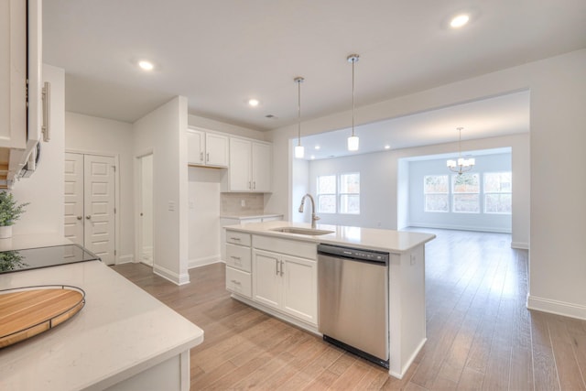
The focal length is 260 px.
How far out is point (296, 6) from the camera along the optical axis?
2.02m

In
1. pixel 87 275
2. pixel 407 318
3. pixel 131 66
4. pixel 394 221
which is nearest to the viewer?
pixel 87 275

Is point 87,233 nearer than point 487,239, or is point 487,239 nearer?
point 87,233

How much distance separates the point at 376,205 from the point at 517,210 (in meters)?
3.59

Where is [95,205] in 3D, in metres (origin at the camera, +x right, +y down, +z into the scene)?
(-3.48, 0.18, 4.63)

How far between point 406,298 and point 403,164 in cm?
806

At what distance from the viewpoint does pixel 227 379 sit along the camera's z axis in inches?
71.7

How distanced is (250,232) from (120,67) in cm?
232

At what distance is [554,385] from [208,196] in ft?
15.6

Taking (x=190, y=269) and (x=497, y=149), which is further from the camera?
(x=497, y=149)

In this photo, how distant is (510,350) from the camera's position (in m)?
2.12

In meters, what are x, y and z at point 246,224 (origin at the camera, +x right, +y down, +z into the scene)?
(-0.58, 0.37, 3.31)

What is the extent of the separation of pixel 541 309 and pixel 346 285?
239 centimetres

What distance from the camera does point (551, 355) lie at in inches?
80.5

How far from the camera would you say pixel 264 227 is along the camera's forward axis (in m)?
3.03

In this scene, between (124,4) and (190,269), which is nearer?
(124,4)

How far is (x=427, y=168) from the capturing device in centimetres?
974

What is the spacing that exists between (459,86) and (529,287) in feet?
8.08

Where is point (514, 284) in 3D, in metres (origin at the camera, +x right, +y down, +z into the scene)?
(3.05, 1.23, 3.63)

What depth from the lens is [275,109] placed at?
4.35 metres

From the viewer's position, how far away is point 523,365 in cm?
193

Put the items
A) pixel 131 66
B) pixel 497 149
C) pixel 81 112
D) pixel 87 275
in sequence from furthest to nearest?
1. pixel 497 149
2. pixel 81 112
3. pixel 131 66
4. pixel 87 275

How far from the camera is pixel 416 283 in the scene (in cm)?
209
